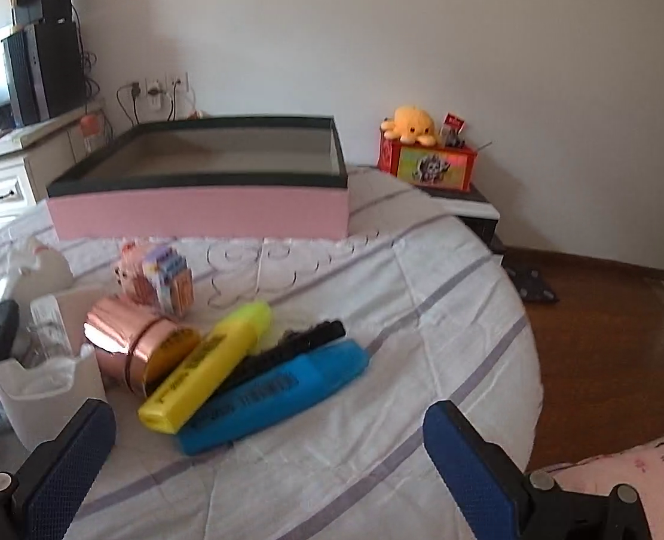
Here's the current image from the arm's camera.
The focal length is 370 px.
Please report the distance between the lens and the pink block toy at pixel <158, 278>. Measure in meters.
0.196 m.
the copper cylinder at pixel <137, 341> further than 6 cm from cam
Yes.
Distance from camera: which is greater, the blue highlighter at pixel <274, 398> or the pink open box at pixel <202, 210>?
The pink open box.
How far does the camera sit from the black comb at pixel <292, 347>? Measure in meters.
0.186 m.
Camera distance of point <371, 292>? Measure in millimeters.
252 mm.
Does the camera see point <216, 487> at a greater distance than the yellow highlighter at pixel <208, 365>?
No.
